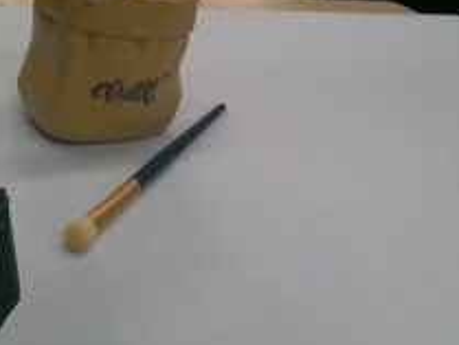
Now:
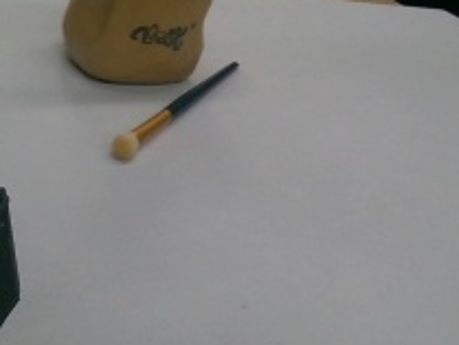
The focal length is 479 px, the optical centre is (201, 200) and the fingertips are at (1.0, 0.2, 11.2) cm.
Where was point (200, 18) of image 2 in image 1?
[174, 66]
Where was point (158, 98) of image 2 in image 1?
[129, 160]
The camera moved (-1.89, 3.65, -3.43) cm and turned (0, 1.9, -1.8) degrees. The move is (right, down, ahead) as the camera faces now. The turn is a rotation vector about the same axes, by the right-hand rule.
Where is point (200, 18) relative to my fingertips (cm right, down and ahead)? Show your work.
Match in image 1: (174, 66)
Lens distortion: small
Without the rotation = (174, 66) rotated by (0, -1.9, 1.8) degrees = (162, 65)
Parallax in y = 65 - 18 = 47 px
Pixels from centre = 65 - 200 = -135 px
Depth = (focal length × move down - pixels from centre × move ahead) / parallax = (479 × 3.65 - (-135) × (-3.43)) / 47 = (1748.35 - 463.05) / 47 = 1285.3 / 47 = 27.3 cm
Right of the camera = (x - centre x) × depth / focal length = (200 - 201) × 27.3 / 479 = -0.1 cm
Down from the camera = (y - centre y) × depth / focal length = (18 - 200) × 27.3 / 479 = -10.4 cm
From the fingertips = (right, down, depth) - fingertips = (-0.1, -10.4, 27.3) - (1.0, 0.2, 11.2) = (-1.1, -10.6, 16.1) cm
Would closing now pinch that exact spot? no
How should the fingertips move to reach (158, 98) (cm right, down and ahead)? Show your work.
Match in image 1: (129, 160)
Lens distortion: small
Without the rotation = (129, 160) rotated by (0, -1.9, 1.8) degrees = (114, 157)
Parallax in y = 157 - 98 = 59 px
Pixels from centre = 157 - 200 = -43 px
Depth = (focal length × move down - pixels from centre × move ahead) / parallax = (479 × 3.65 - (-43) × (-3.43)) / 59 = (1748.35 - 147.49) / 59 = 1600.86 / 59 = 27.1 cm
Right of the camera = (x - centre x) × depth / focal length = (158 - 201) × 27.1 / 479 = -2.4 cm
Down from the camera = (y - centre y) × depth / focal length = (98 - 200) × 27.1 / 479 = -5.8 cm
From the fingertips = (right, down, depth) - fingertips = (-2.4, -5.8, 27.1) - (1.0, 0.2, 11.2) = (-3.4, -6.0, 15.9) cm
Would closing now pinch that exact spot? no
